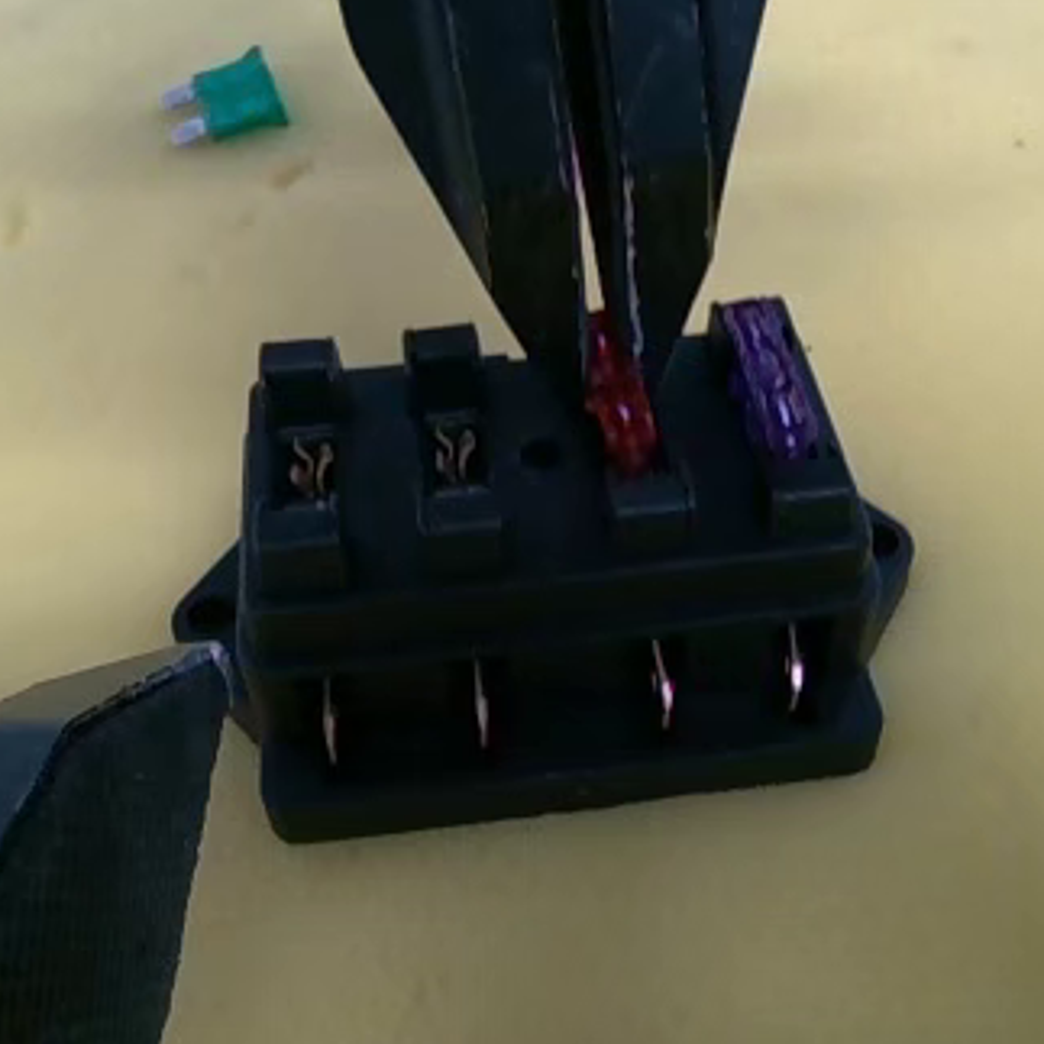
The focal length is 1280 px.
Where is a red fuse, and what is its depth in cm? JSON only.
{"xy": [615, 395], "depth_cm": 12.0}
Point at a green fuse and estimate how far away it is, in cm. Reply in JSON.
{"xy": [234, 95], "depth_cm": 19.5}
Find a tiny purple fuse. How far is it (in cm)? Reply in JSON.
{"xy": [774, 395], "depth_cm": 12.1}
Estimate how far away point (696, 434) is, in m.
0.125
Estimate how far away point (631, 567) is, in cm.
11.6
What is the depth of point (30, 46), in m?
0.214
